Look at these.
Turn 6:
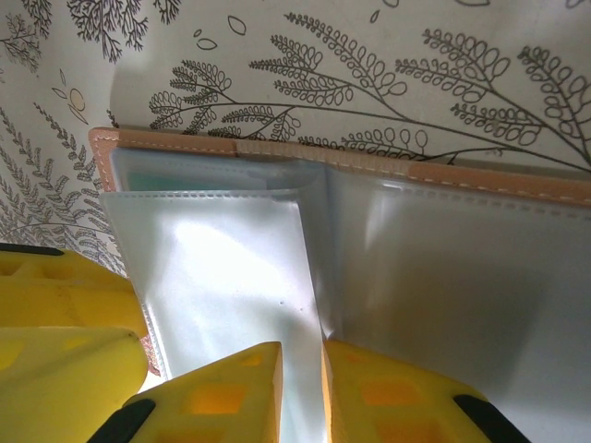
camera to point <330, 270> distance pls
87 mm
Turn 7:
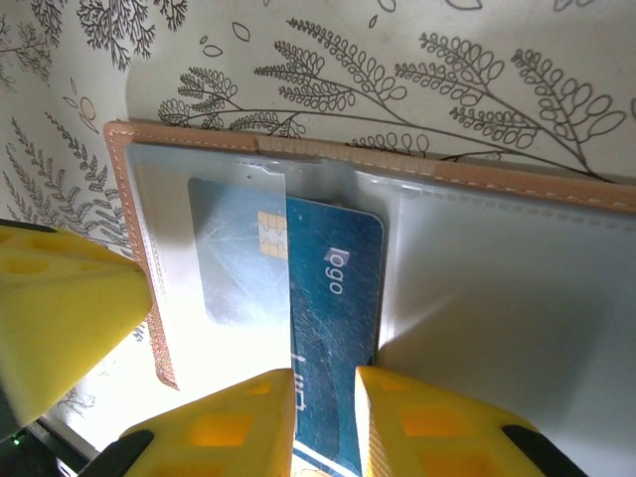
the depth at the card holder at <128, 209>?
128 mm
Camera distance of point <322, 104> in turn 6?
78 mm
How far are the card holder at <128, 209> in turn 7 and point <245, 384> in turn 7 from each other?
78 mm
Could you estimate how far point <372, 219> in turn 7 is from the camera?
77 mm
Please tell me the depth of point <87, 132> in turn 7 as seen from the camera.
133 mm
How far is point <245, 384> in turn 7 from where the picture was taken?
81 mm
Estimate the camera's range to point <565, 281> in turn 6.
66 mm
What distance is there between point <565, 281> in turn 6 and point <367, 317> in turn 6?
42 mm
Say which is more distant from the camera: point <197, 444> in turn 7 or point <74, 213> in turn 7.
point <74, 213> in turn 7
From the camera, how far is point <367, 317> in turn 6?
88 mm
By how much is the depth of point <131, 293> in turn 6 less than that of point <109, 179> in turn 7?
28 mm
